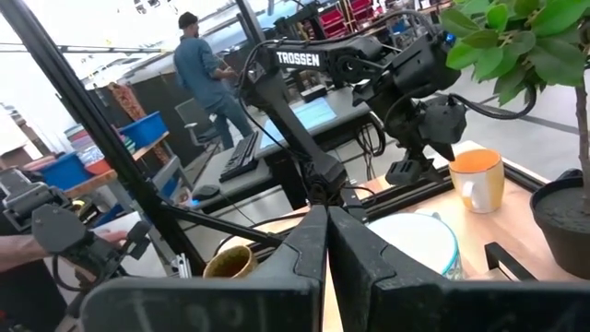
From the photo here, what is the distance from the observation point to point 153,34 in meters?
4.365

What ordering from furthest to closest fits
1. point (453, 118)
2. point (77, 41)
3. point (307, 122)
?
point (77, 41) → point (307, 122) → point (453, 118)

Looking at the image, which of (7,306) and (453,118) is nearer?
(453,118)

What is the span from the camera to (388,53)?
0.441 metres

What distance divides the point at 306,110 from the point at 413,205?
805 mm

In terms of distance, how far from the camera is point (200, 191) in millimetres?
1168

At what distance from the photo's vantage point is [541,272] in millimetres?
434

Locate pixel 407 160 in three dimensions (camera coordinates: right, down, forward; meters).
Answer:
(0.173, -0.013, 0.477)

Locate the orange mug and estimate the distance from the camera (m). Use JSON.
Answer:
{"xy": [479, 180], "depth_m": 0.548}

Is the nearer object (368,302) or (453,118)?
(368,302)

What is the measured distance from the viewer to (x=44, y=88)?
10.598ft

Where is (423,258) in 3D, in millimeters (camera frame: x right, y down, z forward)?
(83, 60, 199)

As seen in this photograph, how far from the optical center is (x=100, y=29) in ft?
13.342

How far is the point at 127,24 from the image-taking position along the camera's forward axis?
4220 millimetres

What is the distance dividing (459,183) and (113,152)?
2.256 feet

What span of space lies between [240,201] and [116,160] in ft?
1.794

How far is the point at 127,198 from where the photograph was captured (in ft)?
7.802

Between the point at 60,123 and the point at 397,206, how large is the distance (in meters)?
3.921

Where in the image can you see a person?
(199, 68)
